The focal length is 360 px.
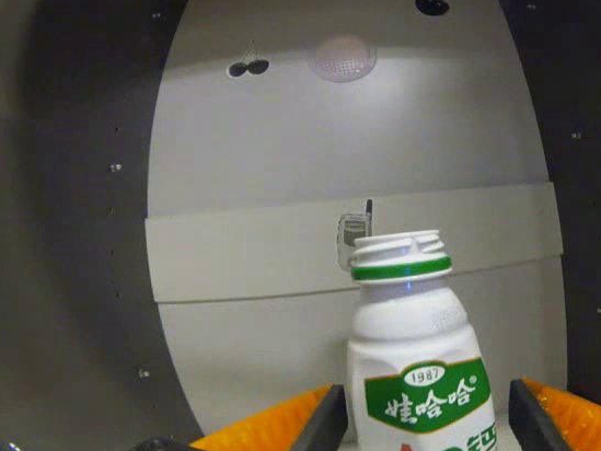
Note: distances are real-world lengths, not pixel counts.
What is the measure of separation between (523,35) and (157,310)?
45.6 centimetres

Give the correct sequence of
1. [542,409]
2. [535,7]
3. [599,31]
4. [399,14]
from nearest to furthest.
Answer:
[542,409], [599,31], [535,7], [399,14]

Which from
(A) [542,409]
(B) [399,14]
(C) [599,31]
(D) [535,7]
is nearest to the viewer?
(A) [542,409]

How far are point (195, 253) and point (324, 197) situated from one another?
4.79 inches

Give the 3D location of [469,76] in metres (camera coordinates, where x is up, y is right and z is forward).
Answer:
(0.166, 0.151, 0.279)

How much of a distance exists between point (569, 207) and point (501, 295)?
4.29 inches

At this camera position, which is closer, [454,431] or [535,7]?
[454,431]

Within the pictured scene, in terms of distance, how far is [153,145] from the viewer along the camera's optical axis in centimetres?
30.5

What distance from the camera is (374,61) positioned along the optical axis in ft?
0.950

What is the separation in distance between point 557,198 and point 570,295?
0.346ft

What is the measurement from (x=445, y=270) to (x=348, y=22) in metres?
0.303

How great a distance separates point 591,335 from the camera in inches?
8.24

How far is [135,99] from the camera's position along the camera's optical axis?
26.5cm

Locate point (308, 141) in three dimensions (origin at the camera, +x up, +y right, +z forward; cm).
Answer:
(7.9, 0.4, 29.0)

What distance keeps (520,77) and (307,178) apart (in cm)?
24.6

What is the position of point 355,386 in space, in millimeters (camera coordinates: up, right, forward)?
(-72, 17, 124)

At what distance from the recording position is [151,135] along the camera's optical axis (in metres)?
0.305

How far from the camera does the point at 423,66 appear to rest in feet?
0.934

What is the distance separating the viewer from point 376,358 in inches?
4.69

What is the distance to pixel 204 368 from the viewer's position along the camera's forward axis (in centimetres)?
28.5

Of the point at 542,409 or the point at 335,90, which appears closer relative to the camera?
the point at 542,409

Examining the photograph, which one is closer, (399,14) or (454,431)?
(454,431)

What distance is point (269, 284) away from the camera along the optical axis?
0.282 m
